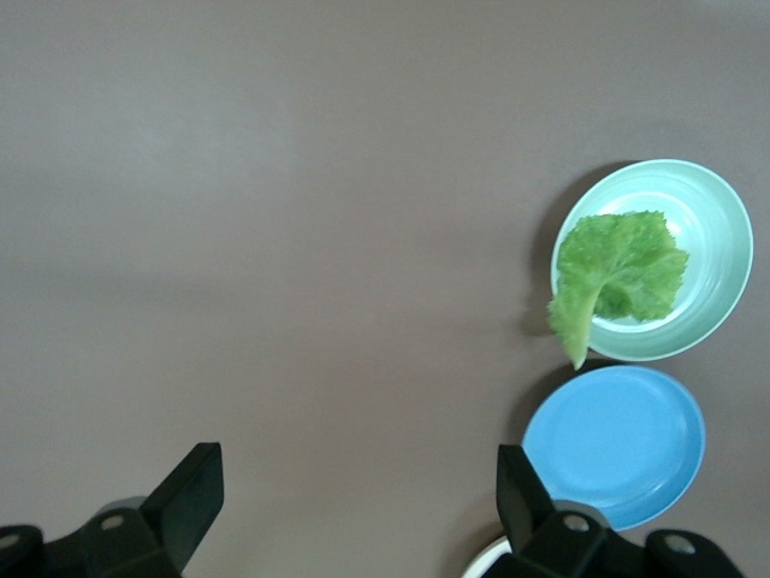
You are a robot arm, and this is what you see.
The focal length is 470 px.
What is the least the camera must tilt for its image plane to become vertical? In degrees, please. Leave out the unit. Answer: 78
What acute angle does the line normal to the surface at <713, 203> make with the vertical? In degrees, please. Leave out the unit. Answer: 30
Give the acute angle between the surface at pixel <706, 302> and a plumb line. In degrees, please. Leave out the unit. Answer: 64
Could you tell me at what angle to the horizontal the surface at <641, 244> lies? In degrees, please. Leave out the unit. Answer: 12
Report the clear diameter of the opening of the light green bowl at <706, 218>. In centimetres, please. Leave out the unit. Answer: 18
